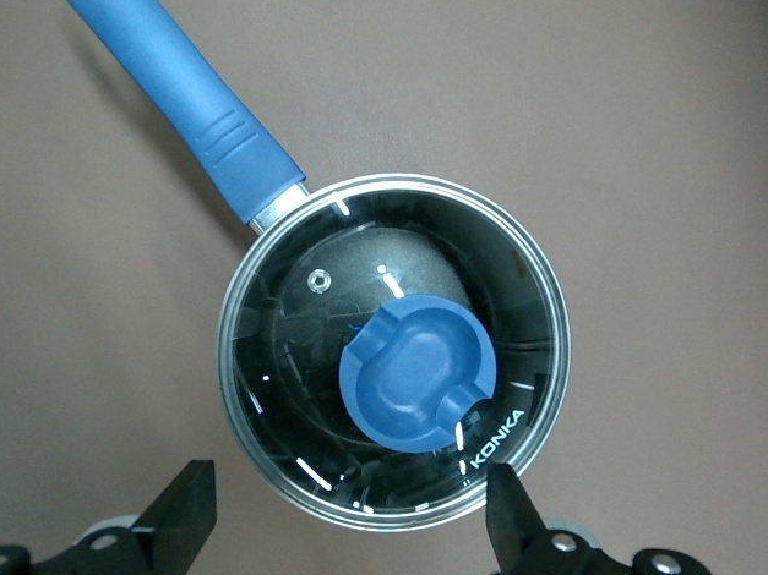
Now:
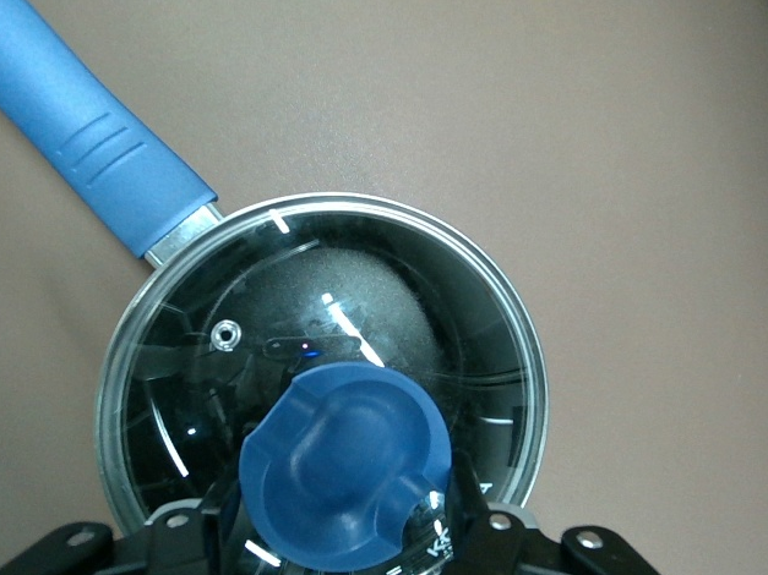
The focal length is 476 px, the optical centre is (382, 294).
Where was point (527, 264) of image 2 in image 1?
[551, 248]
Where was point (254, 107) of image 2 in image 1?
[323, 107]
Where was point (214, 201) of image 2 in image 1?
[303, 180]
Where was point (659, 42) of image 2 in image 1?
[673, 56]
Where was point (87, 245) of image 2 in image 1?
[184, 219]
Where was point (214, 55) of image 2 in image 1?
[292, 64]
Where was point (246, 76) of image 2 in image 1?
[318, 82]
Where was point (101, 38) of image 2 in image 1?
[201, 50]
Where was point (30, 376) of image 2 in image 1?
[135, 326]
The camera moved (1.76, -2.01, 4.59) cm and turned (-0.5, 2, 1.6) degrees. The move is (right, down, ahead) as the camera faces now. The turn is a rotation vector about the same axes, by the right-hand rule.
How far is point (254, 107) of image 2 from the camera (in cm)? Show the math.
Same point in image 1: (323, 107)
Lens distortion: small
Without the rotation = (323, 107) rotated by (0.5, -2, -1.6) degrees = (301, 103)
Shift in x = 301 - 254 = 47 px
Pixels from centre = 301 - 382 = -81 px
Depth = (focal length · move right - pixels from centre · move ahead) / shift = (476 · 1.76 - (-81) · 4.59) / 47 = (837.76 - (-371.79)) / 47 = 1209.55 / 47 = 25.7 cm
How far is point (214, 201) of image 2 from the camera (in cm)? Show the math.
Same point in image 1: (303, 180)
Lens distortion: small
Without the rotation = (303, 180) rotated by (0.5, -2, -1.6) degrees = (282, 177)
Shift in x = 282 - 214 = 68 px
Pixels from centre = 282 - 382 = -100 px
Depth = (focal length · move right - pixels from centre · move ahead) / shift = (476 · 1.76 - (-100) · 4.59) / 68 = (837.76 - (-459)) / 68 = 1296.76 / 68 = 19.1 cm
